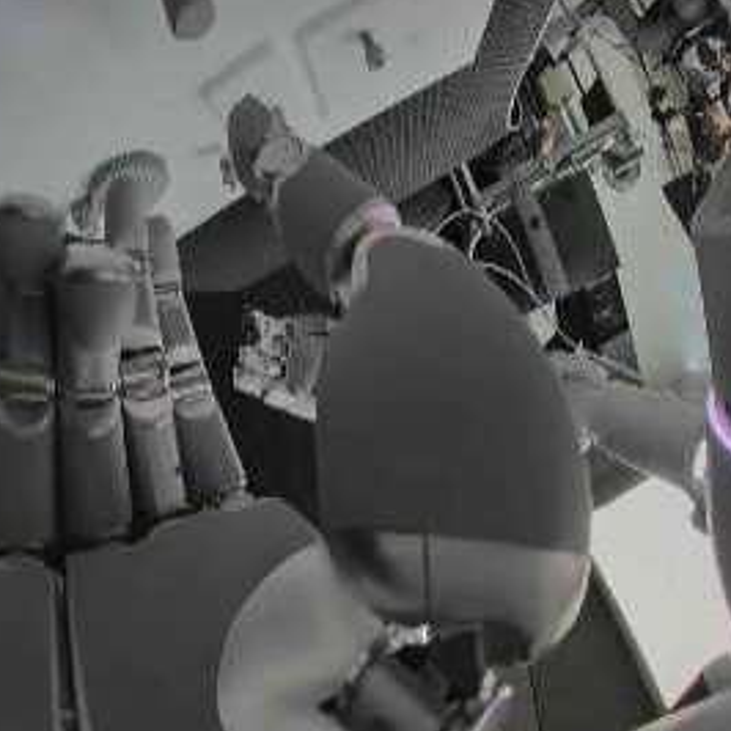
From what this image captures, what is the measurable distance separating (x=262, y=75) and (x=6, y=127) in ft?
0.50

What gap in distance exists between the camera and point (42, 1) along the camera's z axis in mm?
66

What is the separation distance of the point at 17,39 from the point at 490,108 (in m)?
0.56

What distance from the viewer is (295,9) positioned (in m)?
0.16

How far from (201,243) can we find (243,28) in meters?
0.31

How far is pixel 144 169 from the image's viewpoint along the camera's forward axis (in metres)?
0.19

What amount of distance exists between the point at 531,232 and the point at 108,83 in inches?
54.79

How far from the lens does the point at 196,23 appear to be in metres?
0.08

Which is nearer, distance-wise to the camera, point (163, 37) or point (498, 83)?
point (163, 37)

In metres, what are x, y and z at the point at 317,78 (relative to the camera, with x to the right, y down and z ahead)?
(-0.026, -0.160, 0.225)

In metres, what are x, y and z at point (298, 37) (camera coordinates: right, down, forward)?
(-0.031, -0.154, 0.179)

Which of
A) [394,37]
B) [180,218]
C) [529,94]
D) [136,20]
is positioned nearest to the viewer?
[136,20]

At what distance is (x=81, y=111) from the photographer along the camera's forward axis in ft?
0.42

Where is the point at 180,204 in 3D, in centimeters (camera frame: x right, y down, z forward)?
(-16.4, -11.6, 28.8)

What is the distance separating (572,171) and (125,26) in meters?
1.57

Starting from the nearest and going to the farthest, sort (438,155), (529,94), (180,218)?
(180,218)
(438,155)
(529,94)

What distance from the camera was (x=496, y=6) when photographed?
25.3cm

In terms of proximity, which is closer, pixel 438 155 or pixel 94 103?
pixel 94 103

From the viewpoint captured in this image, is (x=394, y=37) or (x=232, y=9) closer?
(x=232, y=9)

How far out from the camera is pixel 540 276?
1.28m

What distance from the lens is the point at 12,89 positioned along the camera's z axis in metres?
0.09

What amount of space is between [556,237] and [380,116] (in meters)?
1.20

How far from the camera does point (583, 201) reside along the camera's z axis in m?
1.27
